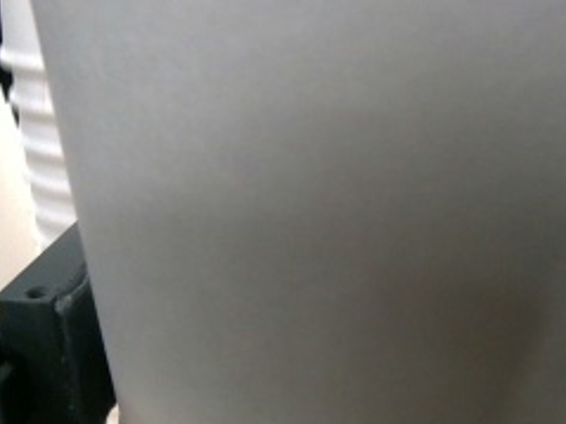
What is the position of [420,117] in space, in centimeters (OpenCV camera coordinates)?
(1.0, -0.7, 3.8)

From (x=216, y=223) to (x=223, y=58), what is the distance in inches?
0.57

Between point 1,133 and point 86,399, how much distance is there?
0.25 metres

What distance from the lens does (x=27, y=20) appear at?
188 mm

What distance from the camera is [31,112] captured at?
0.652 ft

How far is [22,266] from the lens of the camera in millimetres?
289

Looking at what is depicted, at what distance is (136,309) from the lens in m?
0.06

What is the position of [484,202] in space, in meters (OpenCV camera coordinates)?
(0.016, -0.001, 0.041)

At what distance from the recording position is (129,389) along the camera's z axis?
0.208ft

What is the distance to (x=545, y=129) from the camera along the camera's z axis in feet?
0.13

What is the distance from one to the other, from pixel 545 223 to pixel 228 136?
1.08 inches

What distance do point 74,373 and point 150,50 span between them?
0.05m

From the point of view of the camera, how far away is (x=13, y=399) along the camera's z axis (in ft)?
0.22

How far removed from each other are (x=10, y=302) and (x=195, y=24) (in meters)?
0.05

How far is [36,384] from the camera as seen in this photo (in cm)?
7.0

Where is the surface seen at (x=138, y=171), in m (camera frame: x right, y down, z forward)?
(-0.013, -0.004, 0.047)

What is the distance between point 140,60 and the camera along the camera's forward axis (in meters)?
0.04

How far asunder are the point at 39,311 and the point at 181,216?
32 millimetres
